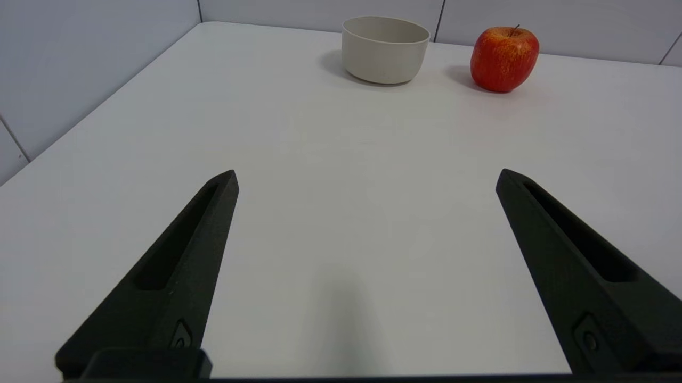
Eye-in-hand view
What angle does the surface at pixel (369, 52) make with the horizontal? 82°
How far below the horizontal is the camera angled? 41°
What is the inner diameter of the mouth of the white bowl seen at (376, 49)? 107 mm
